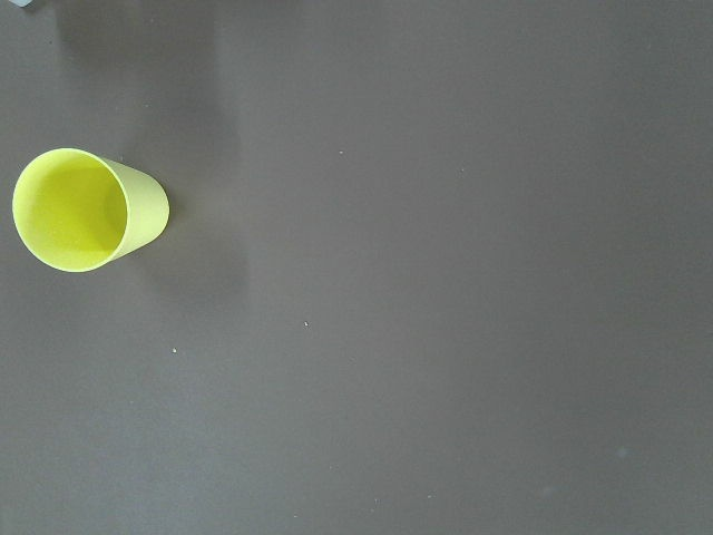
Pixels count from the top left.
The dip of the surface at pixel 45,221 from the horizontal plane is 79 deg.
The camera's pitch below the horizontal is 81 deg.
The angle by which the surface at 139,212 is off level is 83 deg.
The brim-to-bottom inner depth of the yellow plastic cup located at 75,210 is 7.8 centimetres.
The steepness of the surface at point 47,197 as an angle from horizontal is 79 deg.
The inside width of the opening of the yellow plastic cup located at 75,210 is 6.9 centimetres.
